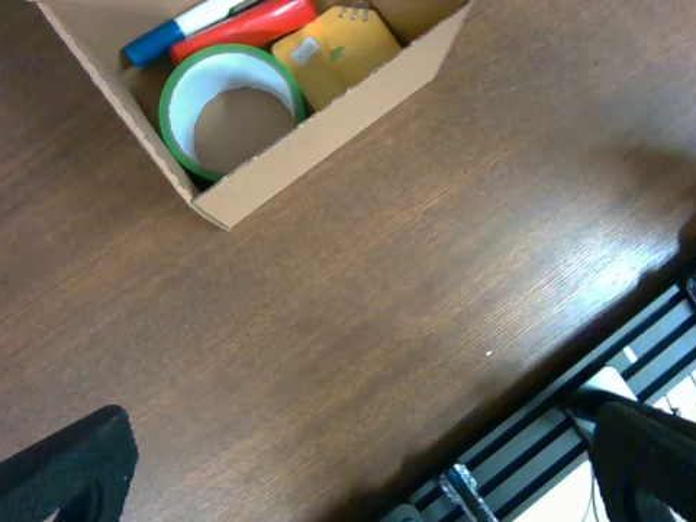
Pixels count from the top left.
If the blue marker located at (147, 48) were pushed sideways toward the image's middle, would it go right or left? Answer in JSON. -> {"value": "right"}
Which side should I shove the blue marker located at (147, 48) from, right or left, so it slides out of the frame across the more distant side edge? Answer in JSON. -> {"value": "left"}
